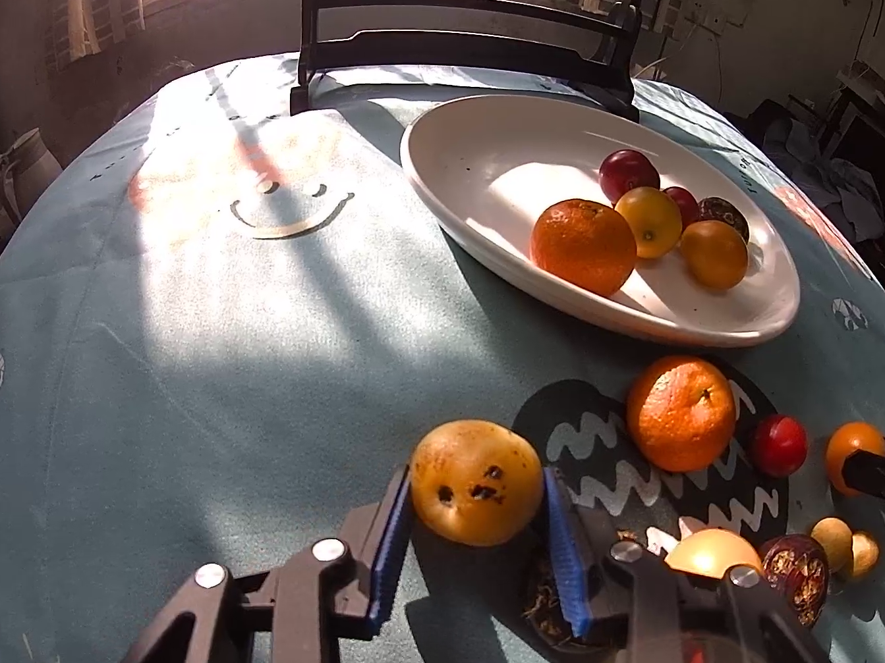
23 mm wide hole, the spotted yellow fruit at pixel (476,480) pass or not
No.

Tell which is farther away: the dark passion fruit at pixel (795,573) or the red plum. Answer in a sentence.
Of the dark passion fruit at pixel (795,573) and the red plum, the one with the larger depth is the red plum.

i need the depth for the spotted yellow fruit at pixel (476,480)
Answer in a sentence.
Along the camera's viewing axis, the spotted yellow fruit at pixel (476,480) is 101 mm out.

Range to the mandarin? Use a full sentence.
The distance between the camera and the mandarin comes out to 150 mm.

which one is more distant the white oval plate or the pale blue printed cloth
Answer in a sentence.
Of the white oval plate and the pale blue printed cloth, the camera is farther from the white oval plate.

